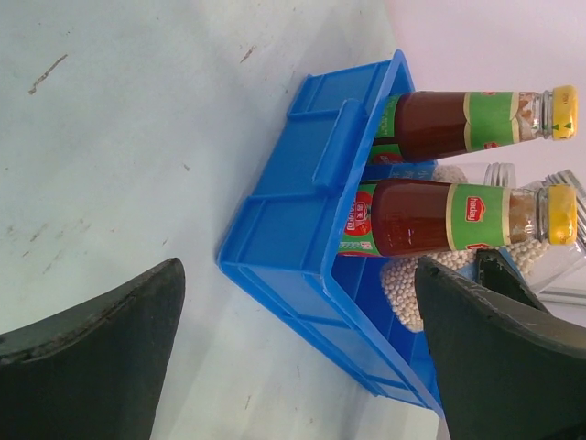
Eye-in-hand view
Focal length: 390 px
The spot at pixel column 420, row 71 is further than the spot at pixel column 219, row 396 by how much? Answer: 0.284 m
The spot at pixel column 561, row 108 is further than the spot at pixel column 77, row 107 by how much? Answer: 0.048 m
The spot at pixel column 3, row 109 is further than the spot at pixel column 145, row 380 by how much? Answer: 0.046 m
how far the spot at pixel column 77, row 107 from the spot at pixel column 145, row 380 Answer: 0.133 m
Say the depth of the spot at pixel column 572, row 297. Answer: 0.825 m
